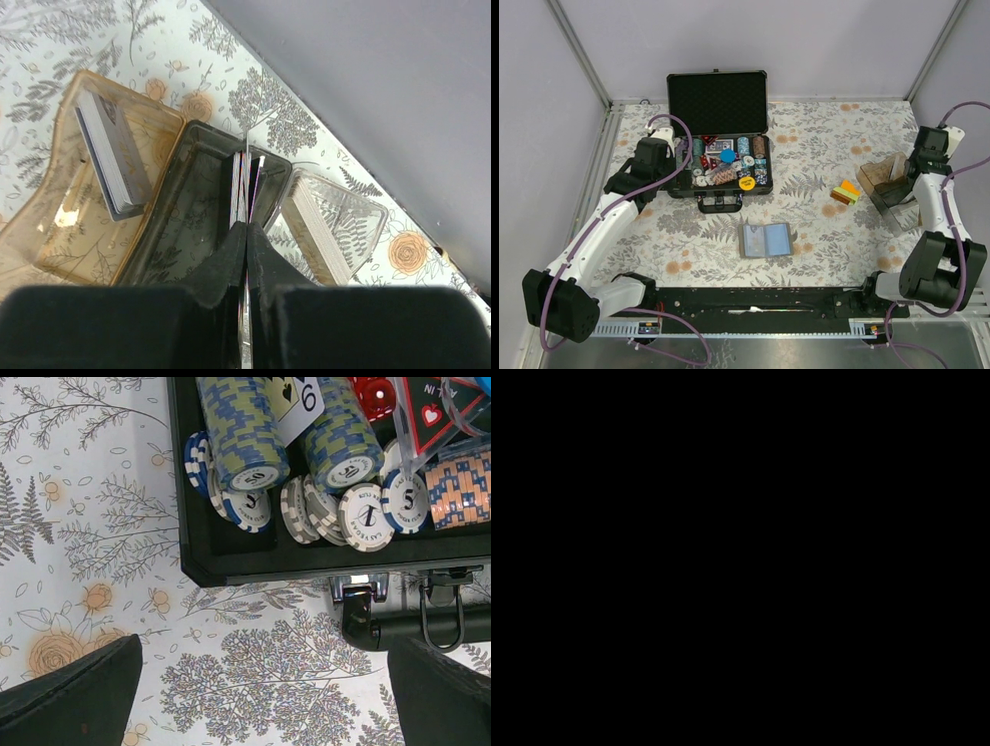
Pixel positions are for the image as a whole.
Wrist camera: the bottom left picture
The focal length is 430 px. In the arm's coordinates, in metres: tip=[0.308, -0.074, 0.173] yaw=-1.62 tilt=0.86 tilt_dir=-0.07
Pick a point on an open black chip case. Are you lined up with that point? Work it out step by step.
Open black chip case: pixel (188, 498)
Going straight down, the gripper lands at: (264, 615)
Offset right in the image ≈ -0.046 m
Offset up in the image ≈ 0.072 m
Image right, in the arm's axes = (cos(yaw), sin(yaw)) = (cos(-1.62), sin(-1.62)) = (-0.049, -0.999)
Image up, in the arm's axes = (-sin(yaw), cos(yaw)) = (0.999, -0.049)
Move = offset right × image right + offset up × image up = -0.046 × (-0.049, -0.999) + 0.072 × (0.999, -0.049) = (0.074, 0.042) m
Goal = tip + move = (0.308, -0.074) + (0.074, 0.042) = (0.382, -0.032) m
Distance to move = √(0.074² + 0.042²) = 0.085 m
Lined up (within 0.02 m)? 0.085 ≥ 0.02, so no
